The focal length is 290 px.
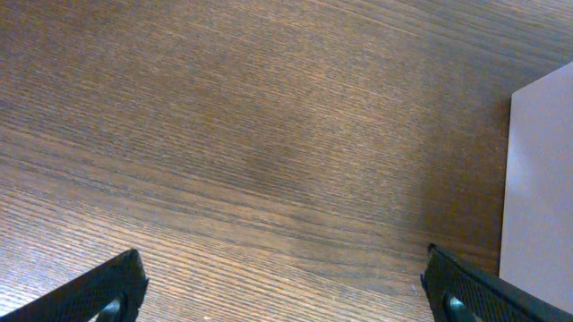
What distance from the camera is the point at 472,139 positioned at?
0.611 feet

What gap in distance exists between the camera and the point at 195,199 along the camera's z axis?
164 mm

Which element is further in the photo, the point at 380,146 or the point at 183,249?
the point at 380,146

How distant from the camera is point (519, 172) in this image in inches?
6.74

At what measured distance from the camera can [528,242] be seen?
0.501ft

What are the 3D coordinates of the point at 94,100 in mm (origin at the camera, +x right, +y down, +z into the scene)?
(-116, -37, 173)

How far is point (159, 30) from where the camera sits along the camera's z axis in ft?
0.612

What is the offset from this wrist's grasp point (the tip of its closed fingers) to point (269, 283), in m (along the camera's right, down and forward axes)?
(-0.008, 0.033, 0.062)

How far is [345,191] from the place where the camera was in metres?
0.172

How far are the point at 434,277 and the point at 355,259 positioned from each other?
7.7cm

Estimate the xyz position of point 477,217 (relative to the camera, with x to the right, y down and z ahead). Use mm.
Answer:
(115, 34, 175)

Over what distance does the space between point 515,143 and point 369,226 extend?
4.25 inches

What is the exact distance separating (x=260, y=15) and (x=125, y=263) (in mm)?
172

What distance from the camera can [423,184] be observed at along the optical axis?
0.579 feet

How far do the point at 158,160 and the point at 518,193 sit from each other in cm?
21.1

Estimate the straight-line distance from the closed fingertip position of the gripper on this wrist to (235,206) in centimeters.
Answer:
7.6

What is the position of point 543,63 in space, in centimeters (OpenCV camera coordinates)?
(18.2, -7.0, 20.4)

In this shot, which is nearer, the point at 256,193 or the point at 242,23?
the point at 256,193

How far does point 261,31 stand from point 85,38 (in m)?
0.111

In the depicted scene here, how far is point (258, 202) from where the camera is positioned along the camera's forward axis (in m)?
0.167

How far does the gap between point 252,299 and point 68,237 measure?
105mm

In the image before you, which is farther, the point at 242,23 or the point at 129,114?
the point at 242,23

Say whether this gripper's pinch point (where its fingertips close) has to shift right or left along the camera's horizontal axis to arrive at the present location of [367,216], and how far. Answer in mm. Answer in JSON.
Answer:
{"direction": "right", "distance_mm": 48}

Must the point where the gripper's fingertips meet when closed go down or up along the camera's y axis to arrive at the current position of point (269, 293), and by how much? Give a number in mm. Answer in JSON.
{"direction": "down", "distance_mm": 37}

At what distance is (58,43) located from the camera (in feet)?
0.588
